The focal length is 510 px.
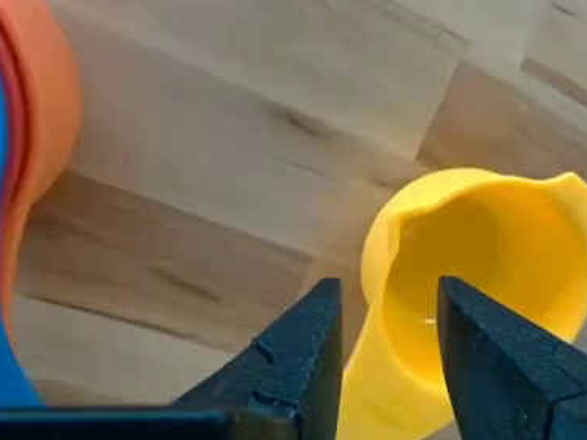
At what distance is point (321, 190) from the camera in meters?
0.175

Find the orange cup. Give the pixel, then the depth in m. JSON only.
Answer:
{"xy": [45, 98], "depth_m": 0.113}

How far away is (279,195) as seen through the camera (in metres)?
0.174

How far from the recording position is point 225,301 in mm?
182

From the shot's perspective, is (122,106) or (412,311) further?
(412,311)

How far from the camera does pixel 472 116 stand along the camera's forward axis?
174 millimetres

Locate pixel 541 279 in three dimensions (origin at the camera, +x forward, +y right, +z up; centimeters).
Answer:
(16.7, 8.5, -2.0)

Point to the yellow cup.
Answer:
[484, 284]

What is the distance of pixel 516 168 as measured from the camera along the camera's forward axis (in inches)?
7.15

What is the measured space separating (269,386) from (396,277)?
5.01 inches

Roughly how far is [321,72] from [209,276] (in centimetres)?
7.8

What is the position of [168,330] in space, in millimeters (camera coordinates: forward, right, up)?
(183, -42, -38)

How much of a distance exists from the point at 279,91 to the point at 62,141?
6.4cm

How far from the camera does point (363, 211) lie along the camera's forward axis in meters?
0.179

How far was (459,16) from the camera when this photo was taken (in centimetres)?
16.4

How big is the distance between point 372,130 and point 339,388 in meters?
0.102

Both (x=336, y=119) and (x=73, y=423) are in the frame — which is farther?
(x=336, y=119)

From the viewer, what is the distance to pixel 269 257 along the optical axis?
0.589 feet

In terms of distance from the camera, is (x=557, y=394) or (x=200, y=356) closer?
(x=557, y=394)
